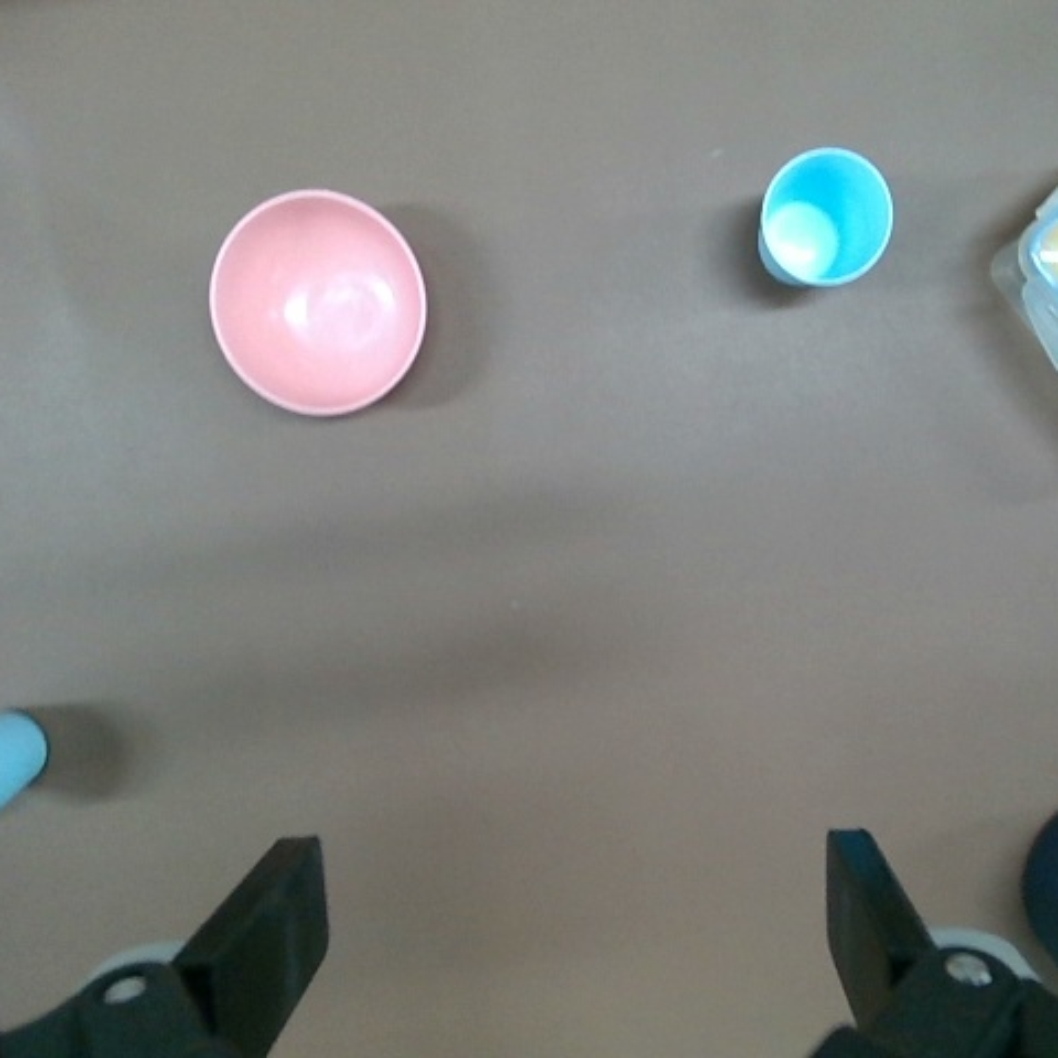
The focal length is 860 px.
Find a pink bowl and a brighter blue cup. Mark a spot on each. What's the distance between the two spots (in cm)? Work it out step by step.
Pink bowl: at (314, 285), depth ≈ 56.3 cm
Brighter blue cup: at (829, 210), depth ≈ 55.8 cm
Offset across the image ≈ 34.4 cm
Depth offset = 56.3 - 55.8 = 0.5 cm
Straight-line distance = √(offset across the image² + depth offset²) = √(34.4² + 0.5²) = 34.4 cm
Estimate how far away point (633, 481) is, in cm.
59.7
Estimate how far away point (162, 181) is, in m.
0.566
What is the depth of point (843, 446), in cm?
59.4
